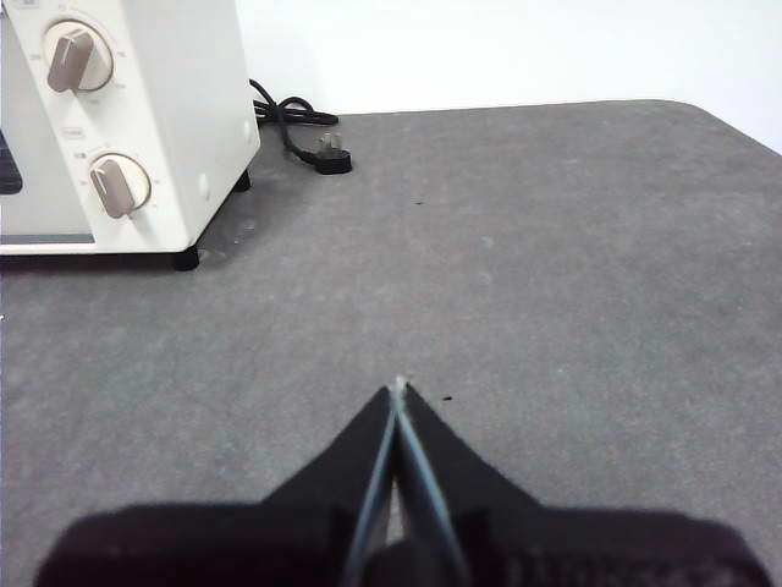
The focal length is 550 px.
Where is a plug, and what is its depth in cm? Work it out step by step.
Pixel: (332, 159)
Edges: (313, 154), (350, 154)
Apparent size = 350 - 313 = 37 px
Actual size ≈ 3.9 cm
Depth = focal length × actual size / apparent size = 550 × 3.9 / 37 = 58.0 cm
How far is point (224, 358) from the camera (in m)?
0.324
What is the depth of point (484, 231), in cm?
44.9
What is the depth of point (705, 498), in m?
0.240
